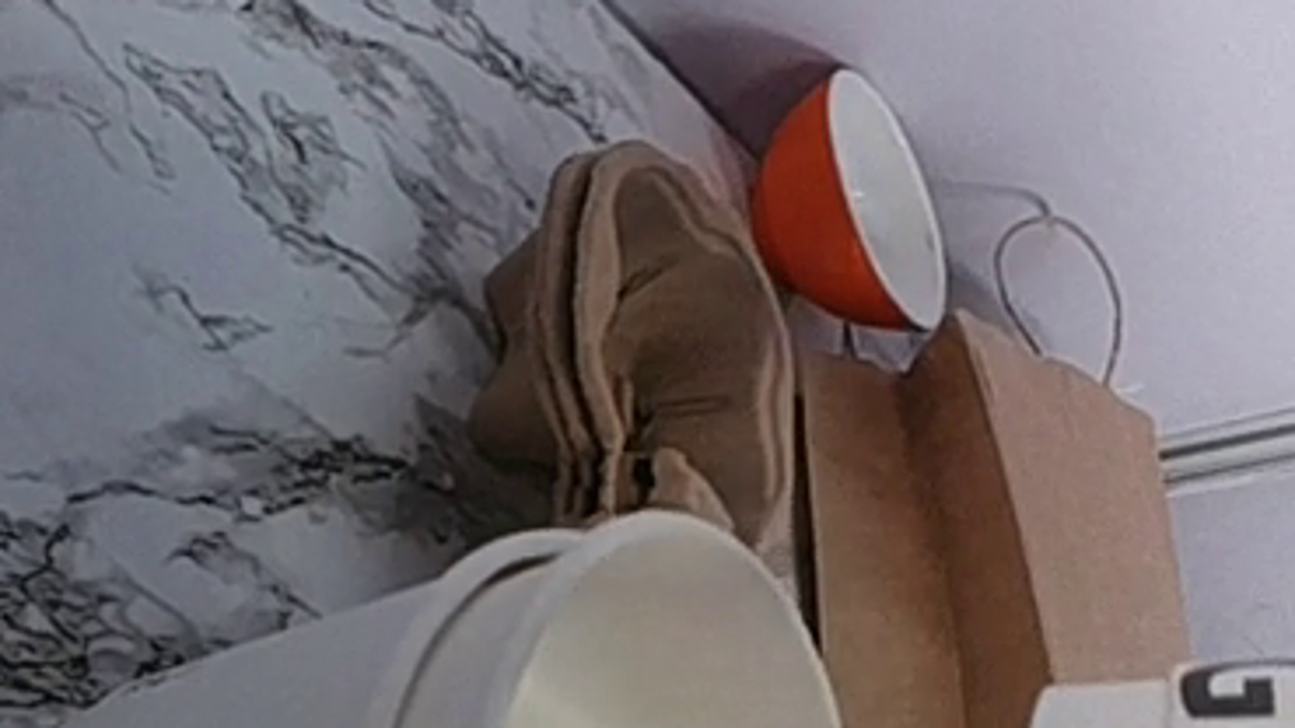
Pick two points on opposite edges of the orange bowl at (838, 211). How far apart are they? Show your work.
Physical size ≈ 9.5 cm
Edges: (805, 104), (879, 327)
Size in pixels = sqrt((879 - 805)^2 + (327 - 104)^2) = 235 px
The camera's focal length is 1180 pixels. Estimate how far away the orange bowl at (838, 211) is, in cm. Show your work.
Depth = focal length * physical size / size in pixels = 1180 * 9.5 / 235 = 47.7 cm
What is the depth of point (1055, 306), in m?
0.65
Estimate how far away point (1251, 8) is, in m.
0.41
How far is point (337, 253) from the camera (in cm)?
29.0
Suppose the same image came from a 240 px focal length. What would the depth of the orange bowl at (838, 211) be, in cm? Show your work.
Depth = focal length * physical size / size in pixels = 240 * 9.5 / 235 = 9.7 cm
